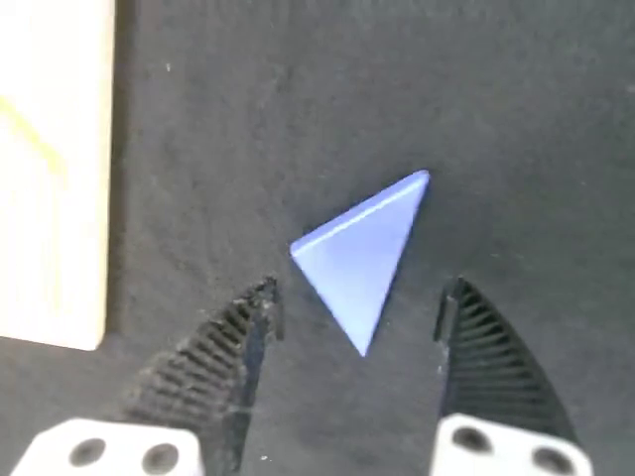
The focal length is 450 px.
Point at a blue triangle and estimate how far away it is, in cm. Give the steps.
Location: (363, 253)
Edge pixels: (309, 233), (397, 264)
Size in pixels = sqrt((397 - 309)^2 + (264 - 233)^2) = 93 px
Real size: about 3.1 cm
Depth = focal length * real size / size in pixels = 450 * 3.1 / 93 = 15.0 cm
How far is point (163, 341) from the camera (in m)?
0.163
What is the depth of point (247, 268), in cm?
15.2
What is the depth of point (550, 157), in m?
0.139
